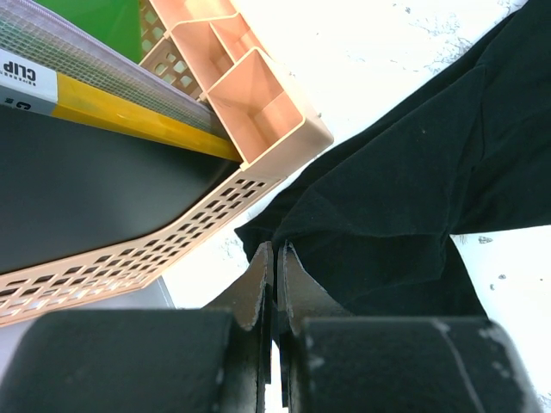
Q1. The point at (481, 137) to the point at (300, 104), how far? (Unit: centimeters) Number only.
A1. 15

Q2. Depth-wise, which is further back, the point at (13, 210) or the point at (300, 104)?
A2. point at (300, 104)

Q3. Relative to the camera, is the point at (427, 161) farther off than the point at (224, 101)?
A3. No.

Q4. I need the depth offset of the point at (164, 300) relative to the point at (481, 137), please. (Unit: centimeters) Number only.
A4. 17

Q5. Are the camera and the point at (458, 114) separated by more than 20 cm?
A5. Yes.

